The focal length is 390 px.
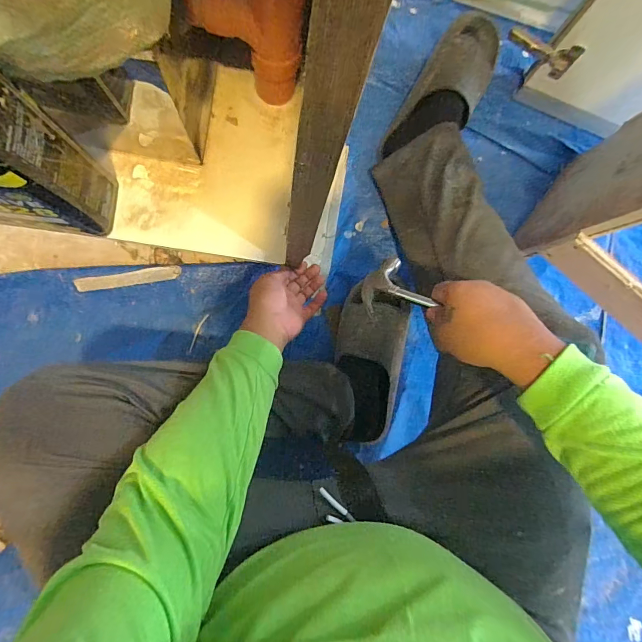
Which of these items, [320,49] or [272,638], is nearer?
[320,49]

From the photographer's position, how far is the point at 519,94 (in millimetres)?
732

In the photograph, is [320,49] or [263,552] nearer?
[320,49]

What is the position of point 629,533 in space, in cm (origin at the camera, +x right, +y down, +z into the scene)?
(23.0, 15.9, 29.1)

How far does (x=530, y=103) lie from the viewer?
0.734 meters

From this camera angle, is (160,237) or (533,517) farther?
(160,237)

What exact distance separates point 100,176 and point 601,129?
0.816m

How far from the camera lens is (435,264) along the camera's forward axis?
573 millimetres

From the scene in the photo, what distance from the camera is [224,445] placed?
1.147ft

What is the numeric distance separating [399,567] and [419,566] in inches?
0.61

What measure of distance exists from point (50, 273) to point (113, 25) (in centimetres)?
44.0

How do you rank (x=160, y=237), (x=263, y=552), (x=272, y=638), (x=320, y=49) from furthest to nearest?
1. (x=160, y=237)
2. (x=263, y=552)
3. (x=272, y=638)
4. (x=320, y=49)

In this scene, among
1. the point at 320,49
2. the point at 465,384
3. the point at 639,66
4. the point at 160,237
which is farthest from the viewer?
the point at 639,66

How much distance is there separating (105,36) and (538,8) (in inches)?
31.93

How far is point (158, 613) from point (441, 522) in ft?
0.877

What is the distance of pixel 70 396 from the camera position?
1.240 ft

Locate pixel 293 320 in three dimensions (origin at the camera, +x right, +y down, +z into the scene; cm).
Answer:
(-3.6, -0.1, 51.6)

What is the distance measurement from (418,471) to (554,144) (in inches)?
26.75

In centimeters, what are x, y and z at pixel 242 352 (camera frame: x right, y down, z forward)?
(-8.7, 3.4, 42.8)

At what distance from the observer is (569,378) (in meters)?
0.302

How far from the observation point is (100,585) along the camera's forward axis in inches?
8.89

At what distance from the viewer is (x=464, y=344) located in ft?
1.184

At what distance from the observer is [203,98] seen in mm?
550
